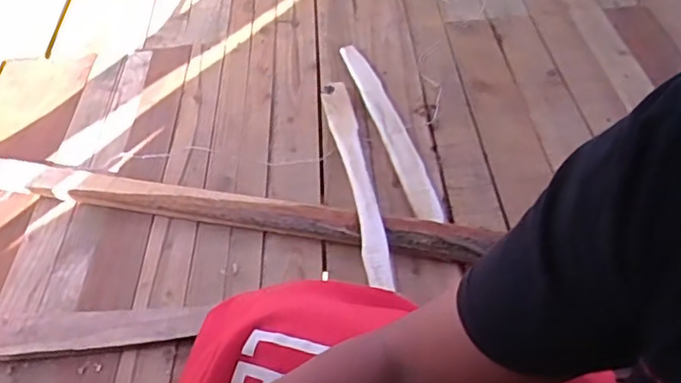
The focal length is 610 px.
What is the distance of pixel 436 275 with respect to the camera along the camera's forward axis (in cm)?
82.5

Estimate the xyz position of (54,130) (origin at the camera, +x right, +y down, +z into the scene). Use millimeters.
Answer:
(-543, -115, 1154)

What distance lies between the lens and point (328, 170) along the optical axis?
1.014 m

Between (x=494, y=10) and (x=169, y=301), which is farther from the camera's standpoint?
(x=494, y=10)

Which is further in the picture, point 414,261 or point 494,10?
point 494,10

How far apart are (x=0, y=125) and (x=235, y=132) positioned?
472 millimetres

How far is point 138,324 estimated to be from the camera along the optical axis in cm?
78.0

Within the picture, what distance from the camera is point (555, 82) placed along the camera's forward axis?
1.092 metres

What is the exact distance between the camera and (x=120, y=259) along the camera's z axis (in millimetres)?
876

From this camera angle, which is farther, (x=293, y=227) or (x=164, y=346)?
(x=293, y=227)

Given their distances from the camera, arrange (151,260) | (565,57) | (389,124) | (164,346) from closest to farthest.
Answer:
(164,346)
(151,260)
(389,124)
(565,57)

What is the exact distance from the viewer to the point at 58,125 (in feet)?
3.793

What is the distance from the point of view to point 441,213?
0.901 metres

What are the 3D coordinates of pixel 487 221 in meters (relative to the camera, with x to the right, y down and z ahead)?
(0.216, 0.044, 0.896)

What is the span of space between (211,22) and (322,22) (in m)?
0.232

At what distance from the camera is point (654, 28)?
123.5 centimetres

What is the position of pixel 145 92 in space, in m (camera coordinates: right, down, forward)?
(-0.373, -0.190, 1.162)

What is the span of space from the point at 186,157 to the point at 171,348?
357 millimetres

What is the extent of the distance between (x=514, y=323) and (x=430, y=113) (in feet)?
2.485

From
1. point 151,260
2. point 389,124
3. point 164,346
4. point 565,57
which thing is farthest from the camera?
point 565,57

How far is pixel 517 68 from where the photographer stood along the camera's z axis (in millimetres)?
1119

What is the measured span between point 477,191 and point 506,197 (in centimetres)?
4.9

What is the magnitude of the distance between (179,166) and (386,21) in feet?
1.740
